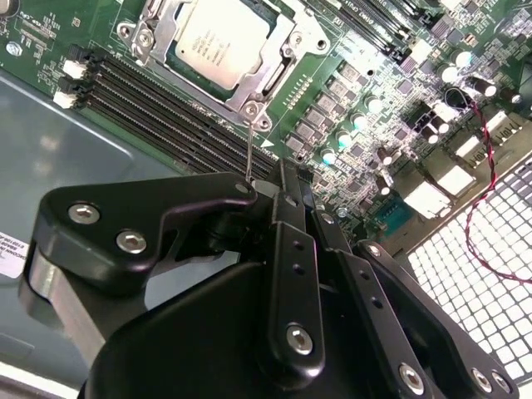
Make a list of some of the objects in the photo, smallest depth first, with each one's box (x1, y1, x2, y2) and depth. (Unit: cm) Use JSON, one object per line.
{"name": "black memory slot", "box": [340, 3, 394, 54], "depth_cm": 16.9}
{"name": "black memory slot", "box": [321, 0, 393, 55], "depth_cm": 17.1}
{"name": "green motherboard", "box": [0, 0, 532, 231], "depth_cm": 19.4}
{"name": "black memory slot", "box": [101, 56, 274, 174], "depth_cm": 19.7}
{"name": "black memory slot", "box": [87, 98, 216, 173], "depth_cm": 20.3}
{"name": "black memory slot", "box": [96, 75, 246, 173], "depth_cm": 20.9}
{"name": "black memory slot", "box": [93, 82, 245, 174], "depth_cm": 21.1}
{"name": "black memory slot", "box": [89, 88, 227, 172], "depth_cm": 21.9}

